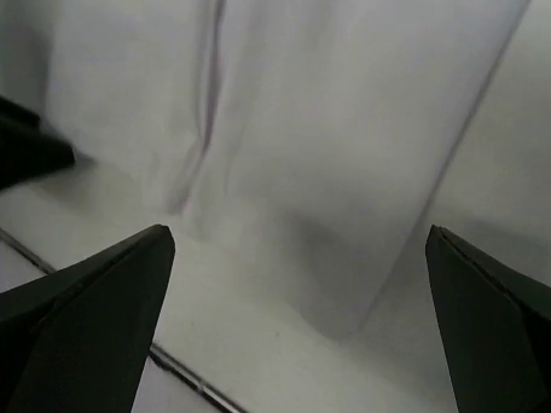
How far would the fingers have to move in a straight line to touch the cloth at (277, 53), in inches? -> 3.4 inches
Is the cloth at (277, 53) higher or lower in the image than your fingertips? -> higher
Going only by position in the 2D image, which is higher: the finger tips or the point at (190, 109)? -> the point at (190, 109)
